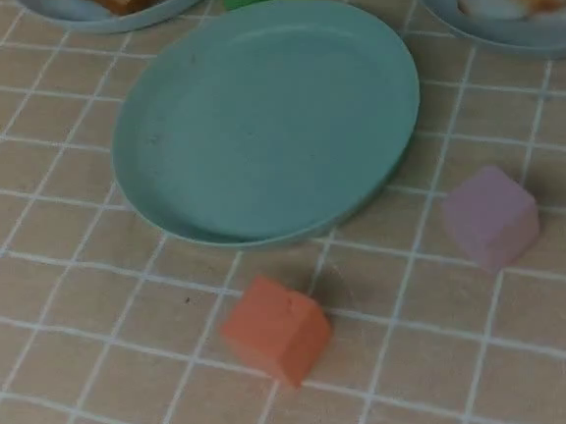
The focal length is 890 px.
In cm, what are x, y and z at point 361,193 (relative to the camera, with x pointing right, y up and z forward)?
(4.3, 1.0, 49.0)

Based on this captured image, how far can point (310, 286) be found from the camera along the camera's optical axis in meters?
0.475

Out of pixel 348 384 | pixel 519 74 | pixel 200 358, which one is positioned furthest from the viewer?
pixel 519 74

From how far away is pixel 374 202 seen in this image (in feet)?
1.616

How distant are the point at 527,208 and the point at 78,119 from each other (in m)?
0.309

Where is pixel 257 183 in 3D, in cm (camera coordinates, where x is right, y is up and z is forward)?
(-1.4, 1.7, 51.8)

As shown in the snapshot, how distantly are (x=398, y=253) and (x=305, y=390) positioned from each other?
86mm

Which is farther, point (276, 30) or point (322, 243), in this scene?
point (276, 30)

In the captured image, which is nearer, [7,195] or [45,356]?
[45,356]

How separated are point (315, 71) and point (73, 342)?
0.212 meters

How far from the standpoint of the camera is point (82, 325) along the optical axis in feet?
1.650

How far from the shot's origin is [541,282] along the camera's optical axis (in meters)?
0.437

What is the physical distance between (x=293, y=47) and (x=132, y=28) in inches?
4.75

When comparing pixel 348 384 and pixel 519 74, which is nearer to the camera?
pixel 348 384

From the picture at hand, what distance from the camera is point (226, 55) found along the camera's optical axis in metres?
0.583

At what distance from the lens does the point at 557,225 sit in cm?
45.1

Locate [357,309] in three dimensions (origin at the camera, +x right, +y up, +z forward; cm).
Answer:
(3.8, -5.0, 45.9)

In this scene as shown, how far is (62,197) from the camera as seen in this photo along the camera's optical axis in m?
0.561

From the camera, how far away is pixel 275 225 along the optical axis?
49.6cm

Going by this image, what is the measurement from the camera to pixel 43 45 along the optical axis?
64.8 centimetres

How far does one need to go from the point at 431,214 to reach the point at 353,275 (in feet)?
0.178

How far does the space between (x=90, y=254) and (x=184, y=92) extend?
119 millimetres

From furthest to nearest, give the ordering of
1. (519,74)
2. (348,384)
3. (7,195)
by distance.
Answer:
1. (7,195)
2. (519,74)
3. (348,384)
